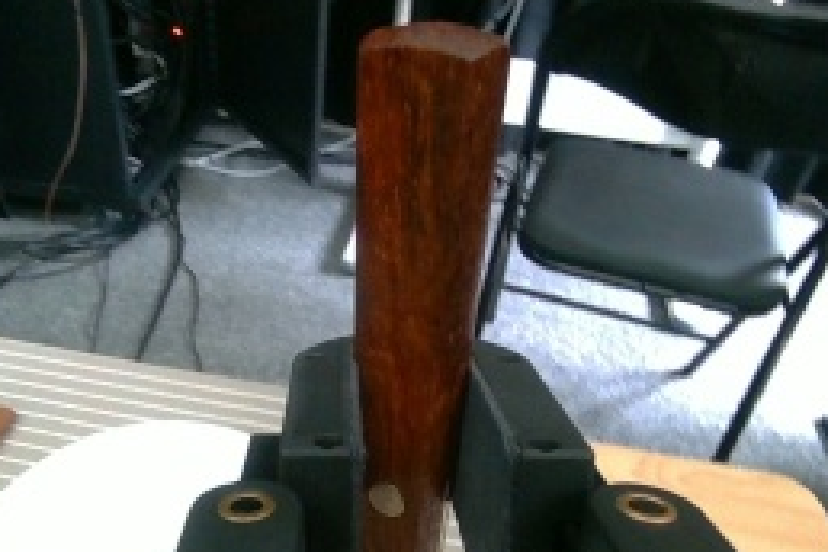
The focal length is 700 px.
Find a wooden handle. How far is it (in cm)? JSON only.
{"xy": [434, 65], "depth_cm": 6.9}
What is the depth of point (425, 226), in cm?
7.7
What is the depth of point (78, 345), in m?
1.405
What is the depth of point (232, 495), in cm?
7.3
